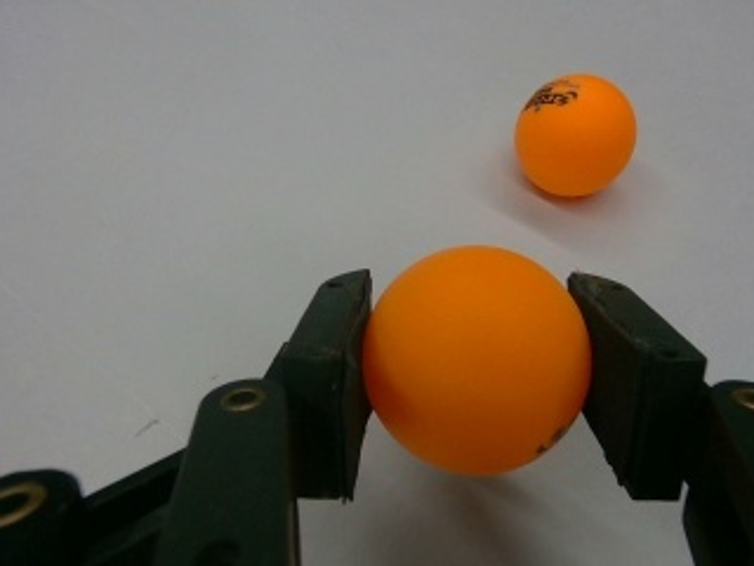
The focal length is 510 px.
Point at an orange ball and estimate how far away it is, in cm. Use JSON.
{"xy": [576, 126], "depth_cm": 15.6}
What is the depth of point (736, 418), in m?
0.064
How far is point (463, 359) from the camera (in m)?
0.071
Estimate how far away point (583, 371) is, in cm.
7.9
